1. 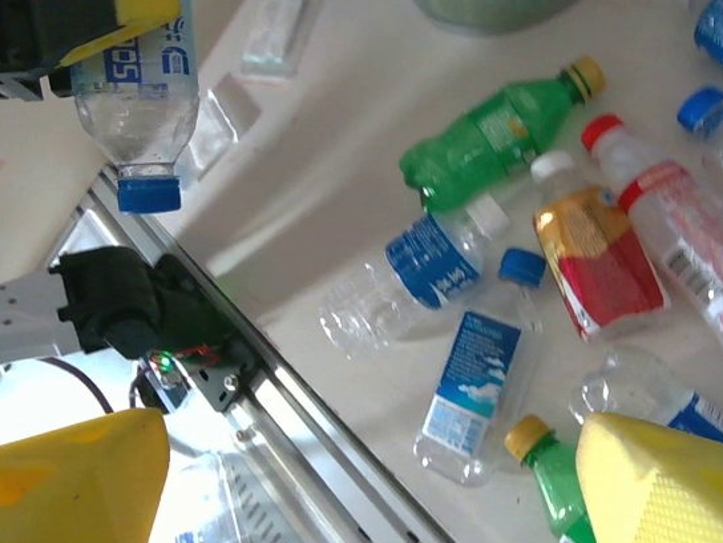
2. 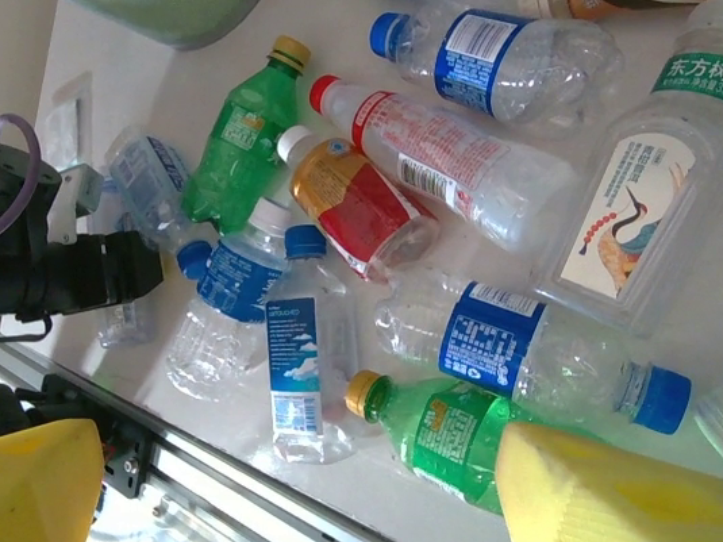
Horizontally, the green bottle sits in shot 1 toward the right.
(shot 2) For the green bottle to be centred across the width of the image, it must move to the right.
